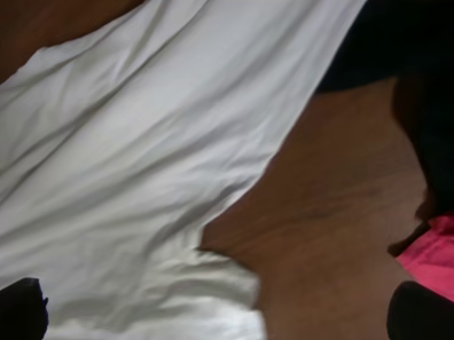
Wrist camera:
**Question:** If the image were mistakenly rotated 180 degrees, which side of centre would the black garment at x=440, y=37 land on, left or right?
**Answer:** left

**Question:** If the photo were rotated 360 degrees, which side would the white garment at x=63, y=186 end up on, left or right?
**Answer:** left

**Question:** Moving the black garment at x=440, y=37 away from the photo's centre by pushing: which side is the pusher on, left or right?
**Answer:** left

